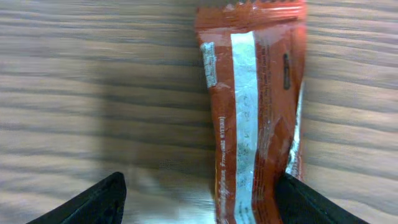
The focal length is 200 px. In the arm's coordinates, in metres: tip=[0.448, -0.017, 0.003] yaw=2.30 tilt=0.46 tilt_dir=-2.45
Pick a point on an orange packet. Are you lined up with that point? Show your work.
Orange packet: pixel (255, 118)
Going straight down, the gripper lands at: (198, 176)
Error right in the picture ~ 0.027 m
Error up in the picture ~ 0.031 m
Picture right, in the arm's axes = (cos(yaw), sin(yaw)) = (cos(2.30), sin(2.30)) = (-0.666, 0.746)
Picture up, in the arm's axes = (-sin(yaw), cos(yaw)) = (-0.746, -0.666)
Move = error right * picture right + error up * picture up = 0.027 * (-0.666, 0.746) + 0.031 * (-0.746, -0.666) = (-0.041, -0.001) m
Goal = tip + move = (0.448, -0.017) + (-0.041, -0.001) = (0.407, -0.018) m
Distance to move = sqrt((-0.041)**2 + (-0.001)**2) = 0.041 m
Lined up (within 0.02 m)? 0.041 >= 0.02, so no
